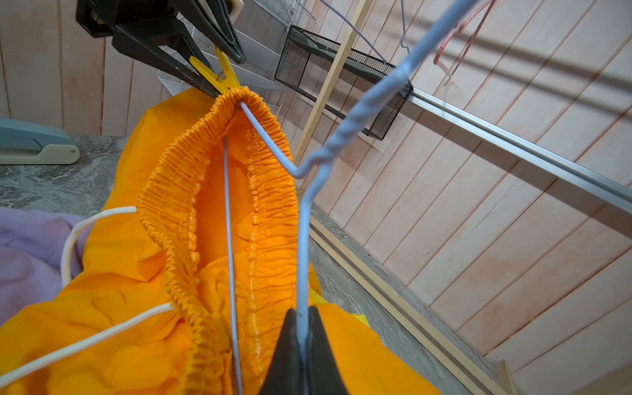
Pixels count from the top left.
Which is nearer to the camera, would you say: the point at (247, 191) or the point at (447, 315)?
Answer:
point at (247, 191)
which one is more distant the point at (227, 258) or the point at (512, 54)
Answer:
point at (512, 54)
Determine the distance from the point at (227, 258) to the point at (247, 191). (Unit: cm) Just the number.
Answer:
5.1
